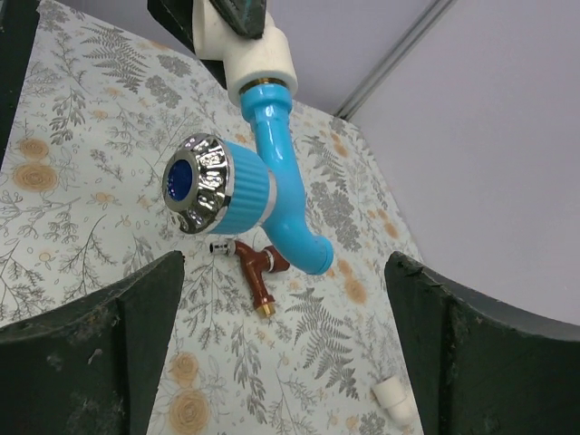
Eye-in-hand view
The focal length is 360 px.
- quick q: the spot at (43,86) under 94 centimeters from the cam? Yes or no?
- yes
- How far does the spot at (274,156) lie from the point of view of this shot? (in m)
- Close to 0.170 meters.
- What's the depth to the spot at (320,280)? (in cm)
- Depth: 53.3 centimeters.
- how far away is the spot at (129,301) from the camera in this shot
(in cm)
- Maybe 9.9 centimeters.
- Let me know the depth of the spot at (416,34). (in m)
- Roughly 0.804 meters.
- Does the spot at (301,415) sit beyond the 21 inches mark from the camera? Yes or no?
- no
